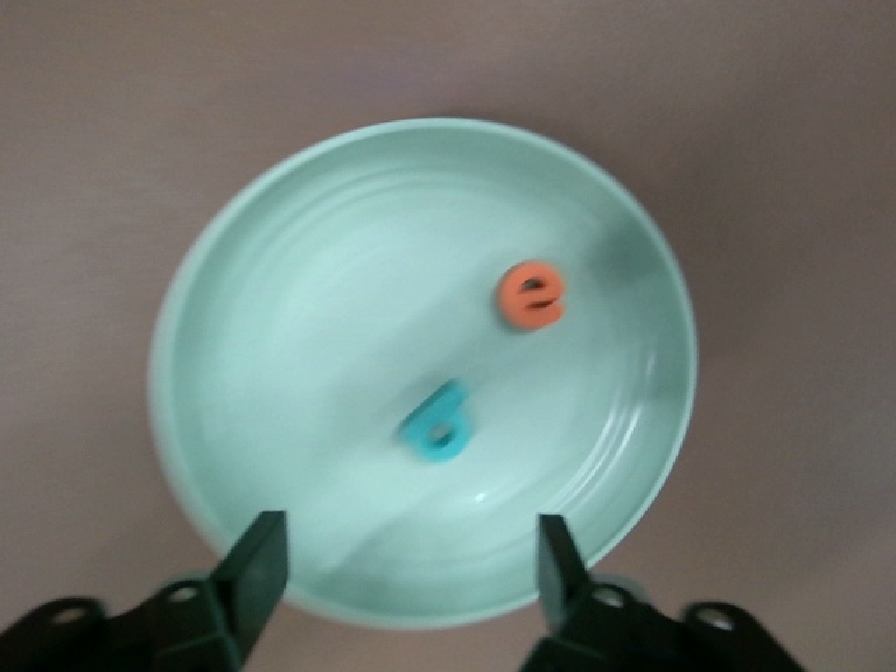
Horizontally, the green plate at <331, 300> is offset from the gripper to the left.
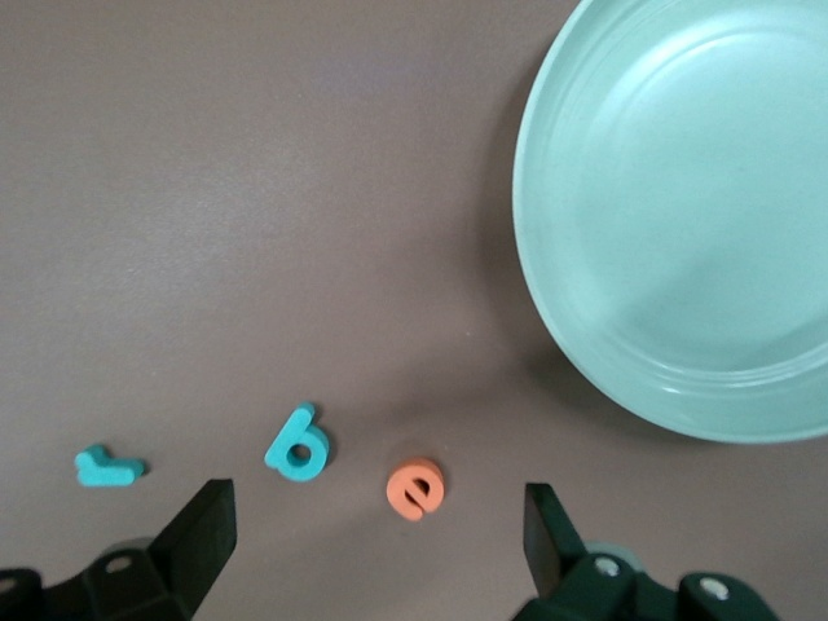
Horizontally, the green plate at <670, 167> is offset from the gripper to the right.
